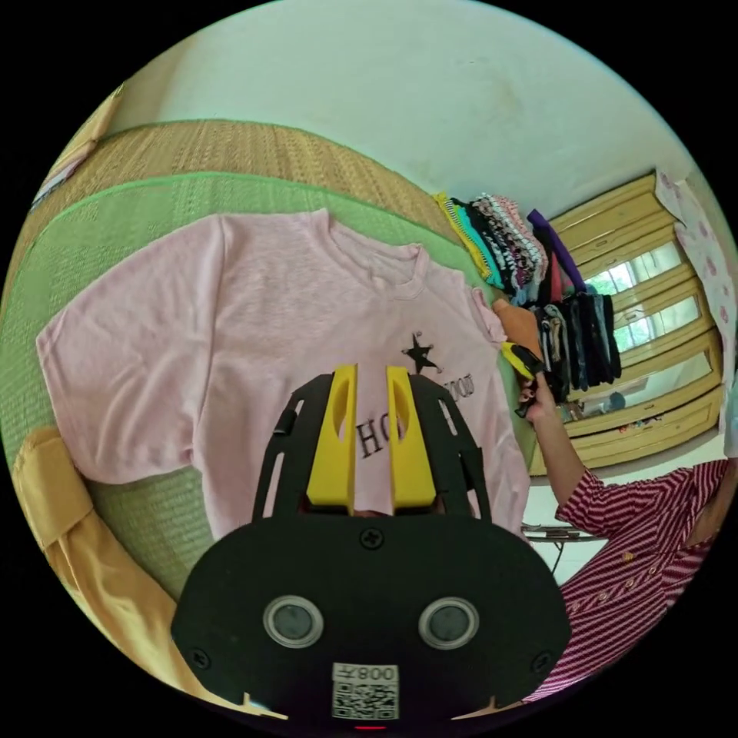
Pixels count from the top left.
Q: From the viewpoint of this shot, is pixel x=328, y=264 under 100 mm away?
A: no
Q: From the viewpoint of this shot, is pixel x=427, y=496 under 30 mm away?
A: no
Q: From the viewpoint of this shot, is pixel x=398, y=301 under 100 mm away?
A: no
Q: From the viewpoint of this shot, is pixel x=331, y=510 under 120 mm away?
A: yes
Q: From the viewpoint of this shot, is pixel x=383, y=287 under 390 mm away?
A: yes
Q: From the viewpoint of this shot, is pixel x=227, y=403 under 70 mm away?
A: no
